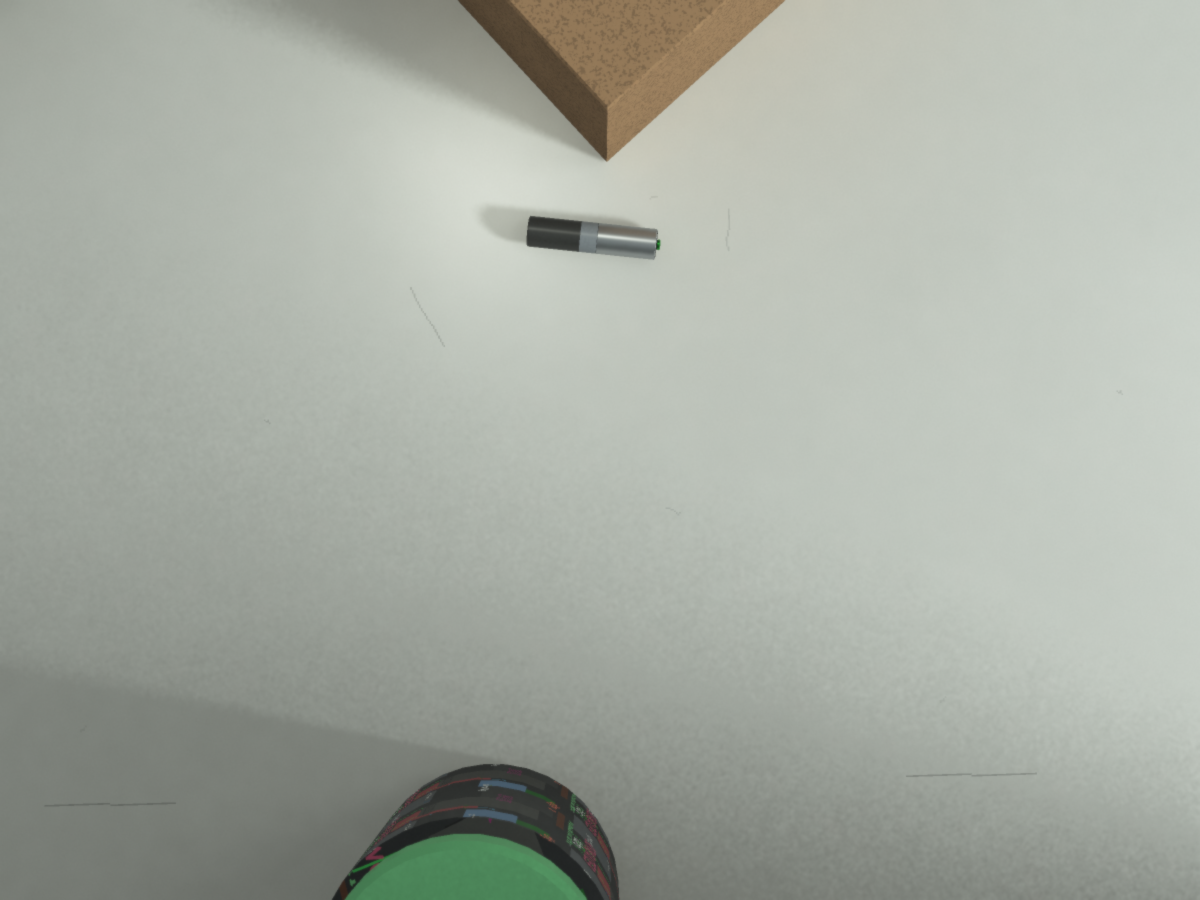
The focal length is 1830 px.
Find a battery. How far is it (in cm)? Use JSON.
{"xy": [592, 237], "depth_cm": 61.7}
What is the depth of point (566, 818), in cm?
55.0
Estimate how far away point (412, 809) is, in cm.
54.5
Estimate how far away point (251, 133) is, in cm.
62.9
